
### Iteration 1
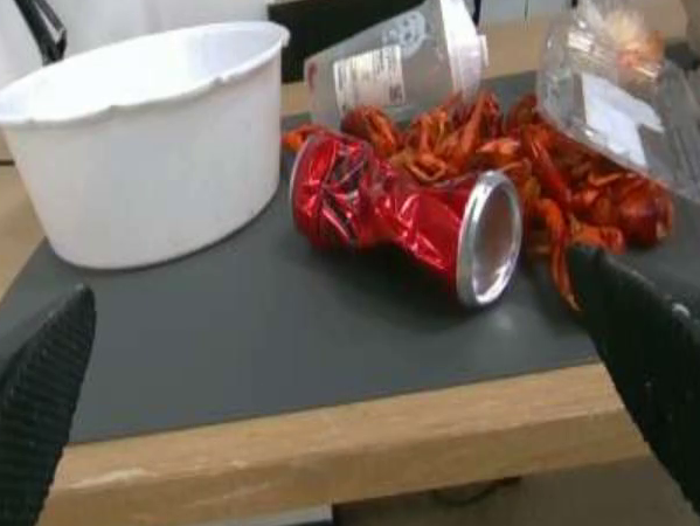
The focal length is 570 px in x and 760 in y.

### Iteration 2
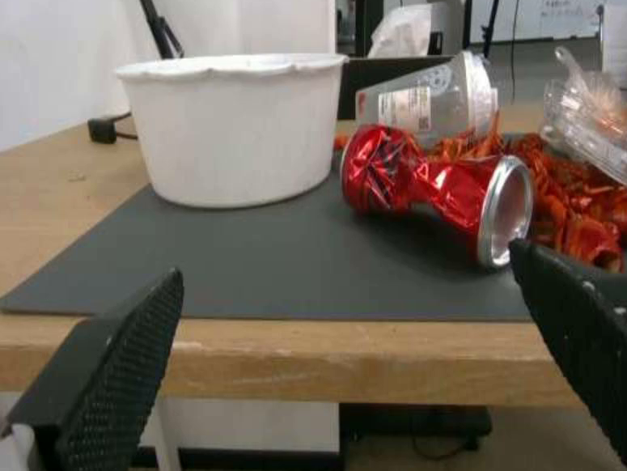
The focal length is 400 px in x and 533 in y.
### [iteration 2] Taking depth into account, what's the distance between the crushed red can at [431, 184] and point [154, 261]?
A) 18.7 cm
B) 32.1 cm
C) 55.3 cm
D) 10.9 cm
A

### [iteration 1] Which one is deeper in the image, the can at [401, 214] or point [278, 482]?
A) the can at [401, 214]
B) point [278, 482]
A

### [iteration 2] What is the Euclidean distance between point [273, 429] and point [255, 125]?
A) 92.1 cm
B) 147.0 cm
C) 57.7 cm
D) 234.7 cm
A

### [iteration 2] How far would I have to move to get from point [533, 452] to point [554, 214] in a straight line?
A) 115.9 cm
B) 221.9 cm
A

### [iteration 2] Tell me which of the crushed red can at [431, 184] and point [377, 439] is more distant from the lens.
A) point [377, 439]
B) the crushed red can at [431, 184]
A

